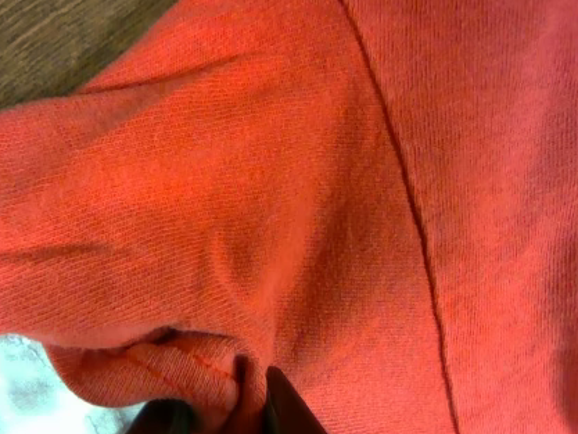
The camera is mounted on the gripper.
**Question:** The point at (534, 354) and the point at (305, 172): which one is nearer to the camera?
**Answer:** point at (305, 172)

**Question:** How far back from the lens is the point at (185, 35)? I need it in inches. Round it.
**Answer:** 3

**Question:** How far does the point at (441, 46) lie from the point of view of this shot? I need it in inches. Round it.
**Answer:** 4

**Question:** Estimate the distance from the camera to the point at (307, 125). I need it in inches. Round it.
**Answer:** 4

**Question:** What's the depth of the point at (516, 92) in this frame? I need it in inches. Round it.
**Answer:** 4

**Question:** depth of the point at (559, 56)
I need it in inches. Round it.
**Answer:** 5

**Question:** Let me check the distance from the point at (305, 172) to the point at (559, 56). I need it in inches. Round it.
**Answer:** 3

